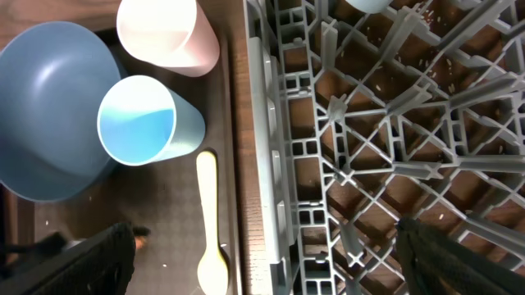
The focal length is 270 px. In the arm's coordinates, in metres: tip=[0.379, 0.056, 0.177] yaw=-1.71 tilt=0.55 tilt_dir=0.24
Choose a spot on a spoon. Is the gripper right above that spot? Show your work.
Spoon: pixel (212, 270)
Going straight down, the gripper lands at: (300, 194)
Error right in the image ≈ -0.094 m
Error up in the image ≈ -0.083 m
Image right, in the arm's axes = (cos(yaw), sin(yaw)) = (cos(-1.71), sin(-1.71)) = (-0.139, -0.990)
Image up, in the arm's axes = (-sin(yaw), cos(yaw)) = (0.990, -0.139)
Move = error right × image right + error up × image up = -0.094 × (-0.139, -0.990) + (-0.083) × (0.990, -0.139) = (-0.069, 0.105) m
Goal = tip + move = (0.379, 0.056) + (-0.069, 0.105) = (0.310, 0.161) m
Distance to move = √((-0.069)² + 0.105²) = 0.126 m
Lined up (within 0.02 m)? 0.126 ≥ 0.02, so no
